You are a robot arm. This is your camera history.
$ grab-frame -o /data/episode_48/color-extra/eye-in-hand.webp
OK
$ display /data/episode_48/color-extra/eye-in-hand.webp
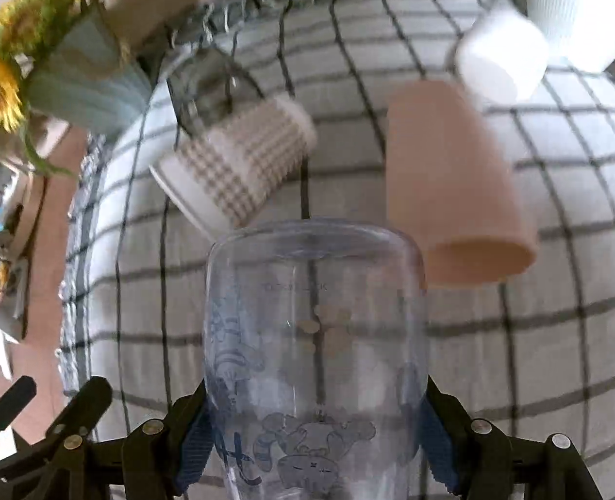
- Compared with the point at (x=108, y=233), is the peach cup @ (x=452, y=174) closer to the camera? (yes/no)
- Yes
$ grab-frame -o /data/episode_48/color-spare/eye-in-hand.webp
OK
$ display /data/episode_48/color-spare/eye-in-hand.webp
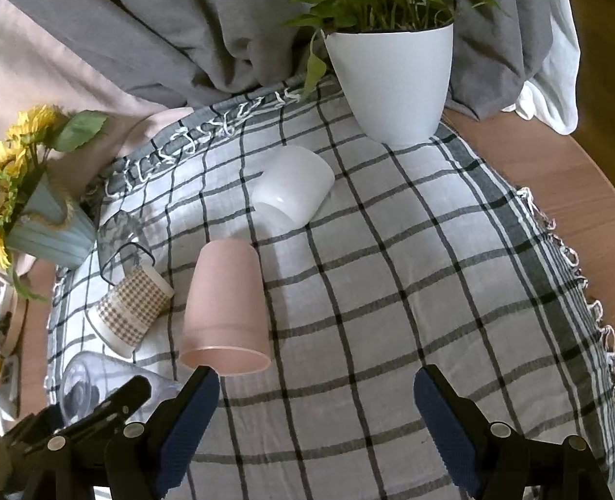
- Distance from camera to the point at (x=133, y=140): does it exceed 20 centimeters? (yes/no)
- Yes
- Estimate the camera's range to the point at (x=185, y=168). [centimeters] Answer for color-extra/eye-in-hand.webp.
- Roughly 15.0 centimeters
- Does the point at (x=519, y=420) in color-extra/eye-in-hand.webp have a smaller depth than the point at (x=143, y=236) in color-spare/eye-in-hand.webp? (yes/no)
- Yes
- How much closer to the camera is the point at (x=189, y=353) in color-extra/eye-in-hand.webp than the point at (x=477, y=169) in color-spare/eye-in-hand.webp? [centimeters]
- 9.3 centimeters
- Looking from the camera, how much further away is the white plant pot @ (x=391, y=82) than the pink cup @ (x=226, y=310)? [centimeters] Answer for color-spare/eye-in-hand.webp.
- Roughly 4.7 centimeters
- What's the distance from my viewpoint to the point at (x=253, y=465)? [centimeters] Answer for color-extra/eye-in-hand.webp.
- Roughly 7.1 centimeters
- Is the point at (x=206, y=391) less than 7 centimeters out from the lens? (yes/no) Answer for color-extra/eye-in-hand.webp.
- No
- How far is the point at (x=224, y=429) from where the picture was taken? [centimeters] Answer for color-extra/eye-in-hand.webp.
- Roughly 7.7 centimeters
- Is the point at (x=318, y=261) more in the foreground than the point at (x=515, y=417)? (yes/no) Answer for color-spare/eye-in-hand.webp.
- No
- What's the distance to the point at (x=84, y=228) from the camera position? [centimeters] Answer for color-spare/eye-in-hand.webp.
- Roughly 41.0 centimeters
